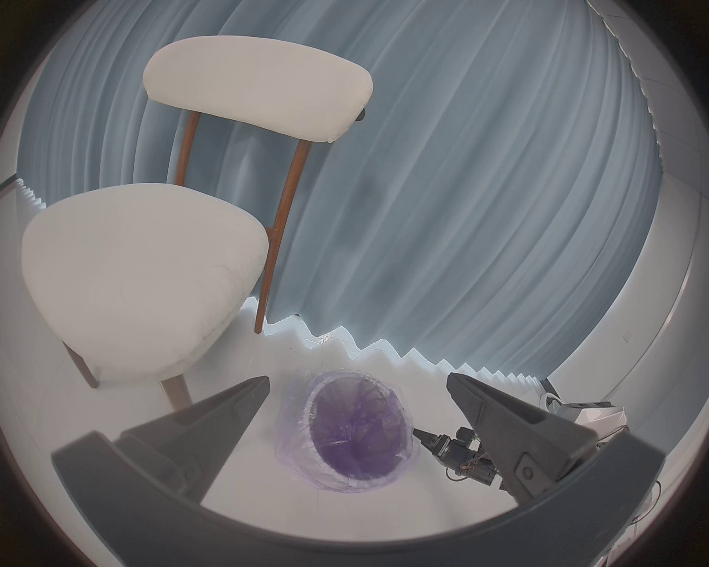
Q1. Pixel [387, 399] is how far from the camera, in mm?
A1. 450 mm

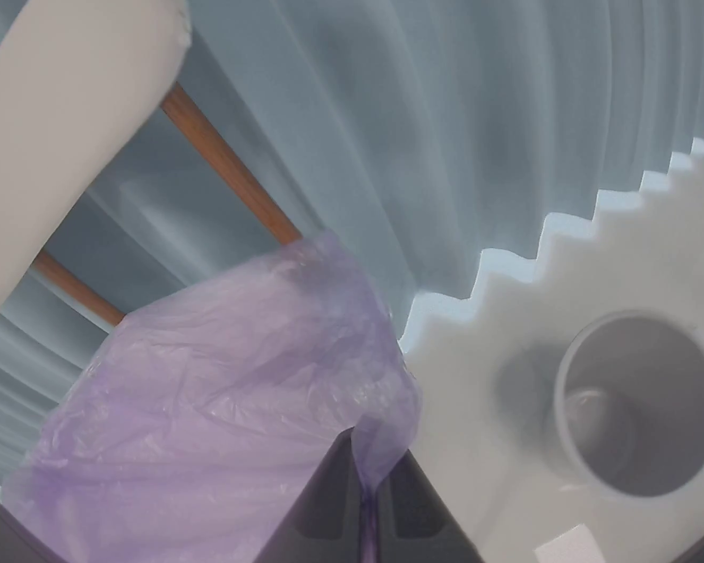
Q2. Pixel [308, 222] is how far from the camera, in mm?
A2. 391 mm

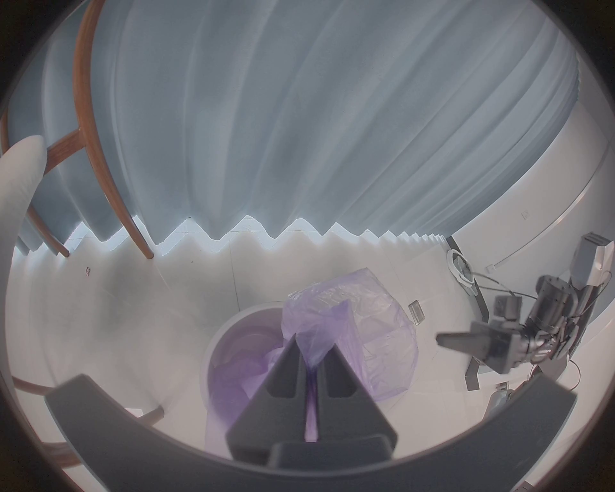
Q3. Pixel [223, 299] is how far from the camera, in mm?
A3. 433 mm

